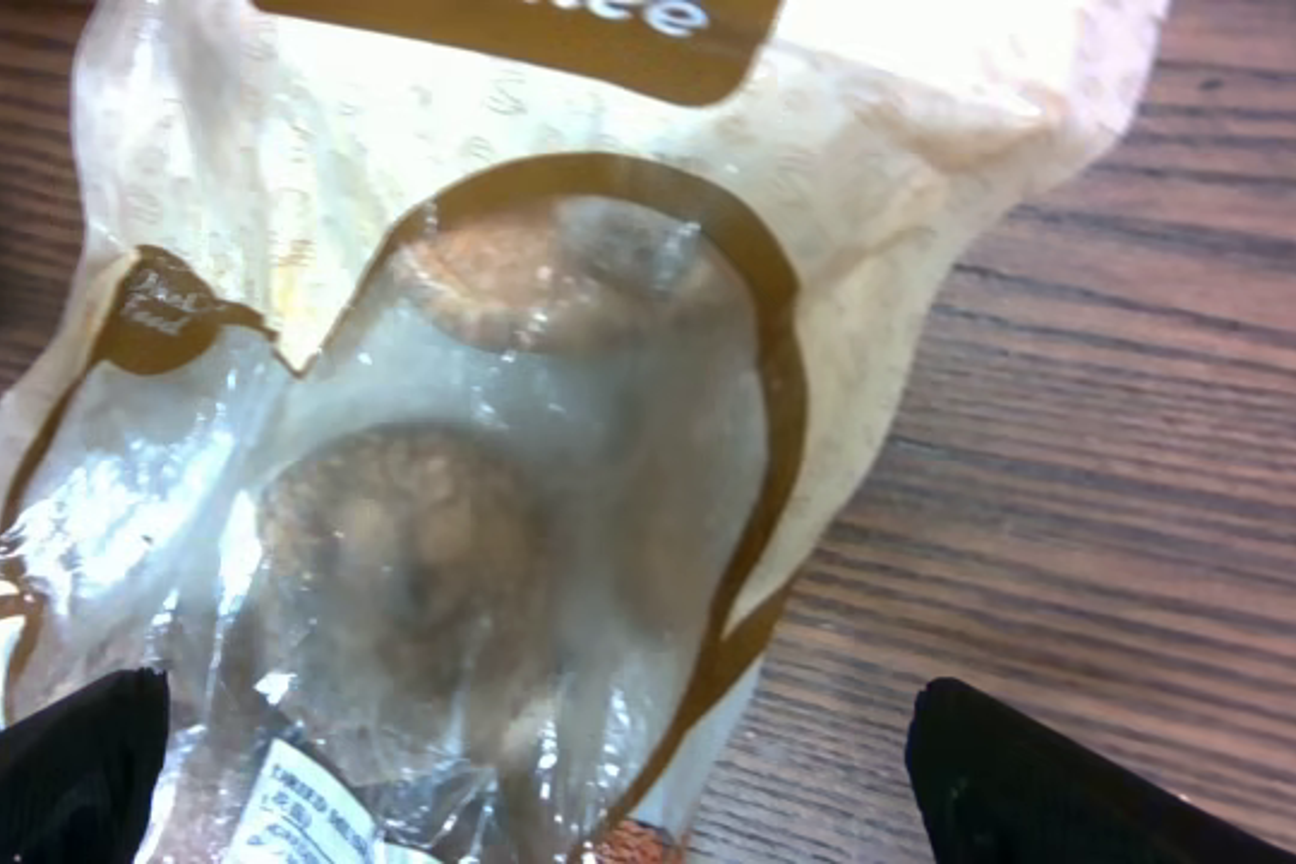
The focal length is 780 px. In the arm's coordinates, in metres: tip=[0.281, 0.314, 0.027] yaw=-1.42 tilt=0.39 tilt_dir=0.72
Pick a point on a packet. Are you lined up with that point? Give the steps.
Packet: pixel (416, 464)
Going straight down, the gripper lands at: (575, 641)
Gap right in the image ≈ -0.024 m
Gap up in the image ≈ 0.026 m
Image right, in the arm's axes = (cos(yaw), sin(yaw)) = (cos(-1.42), sin(-1.42)) = (0.150, -0.989)
Image up, in the arm's axes = (-sin(yaw), cos(yaw)) = (0.989, 0.150)
Move = gap right × image right + gap up × image up = -0.024 × (0.150, -0.989) + 0.026 × (0.989, 0.150) = (0.022, 0.028) m
Target = tip + move = (0.281, 0.314) + (0.022, 0.028) = (0.303, 0.342) m
Length of the move = √(0.022² + 0.028²) = 0.036 m
Lined up (within 0.02 m)? 0.036 ≥ 0.02, so no
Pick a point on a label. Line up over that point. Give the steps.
Label: pixel (303, 826)
Going straight down, the gripper lands at: (575, 641)
Gap right in the image ≈ -0.040 m
Gap up in the image ≈ -0.030 m
Image right, in the arm's axes = (cos(yaw), sin(yaw)) = (cos(-1.42), sin(-1.42)) = (0.150, -0.989)
Image up, in the arm's axes = (-sin(yaw), cos(yaw)) = (0.989, 0.150)
Move = gap right × image right + gap up × image up = -0.040 × (0.150, -0.989) + (-0.030) × (0.989, 0.150) = (-0.036, 0.035) m
Target = tip + move = (0.281, 0.314) + (-0.036, 0.035) = (0.245, 0.349) m
Length of the move = √((-0.036)² + 0.035²) = 0.050 m
Already lined up (within 0.02 m)? 0.050 ≥ 0.02, so no
